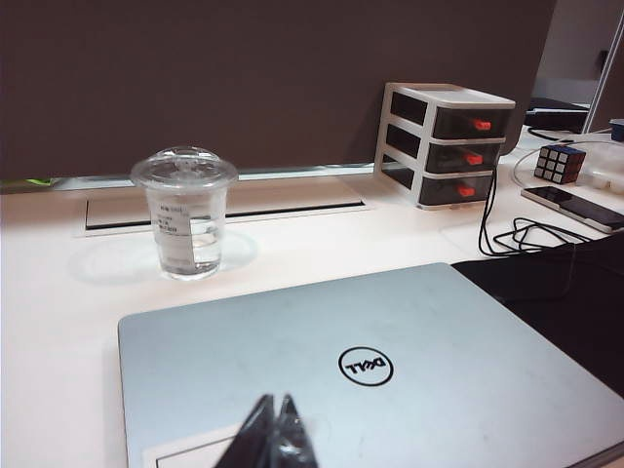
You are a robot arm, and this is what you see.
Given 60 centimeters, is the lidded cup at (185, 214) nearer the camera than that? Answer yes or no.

yes

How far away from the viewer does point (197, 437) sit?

~25.6 centimeters

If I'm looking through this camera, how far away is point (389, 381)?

~30.9 centimeters

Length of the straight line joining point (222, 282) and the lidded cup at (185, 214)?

~8.1 centimeters

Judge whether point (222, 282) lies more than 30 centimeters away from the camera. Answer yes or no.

yes

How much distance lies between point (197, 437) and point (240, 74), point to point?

~50.6 centimeters

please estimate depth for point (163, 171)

~40.7 centimeters

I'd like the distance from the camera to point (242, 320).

~35.7 centimeters

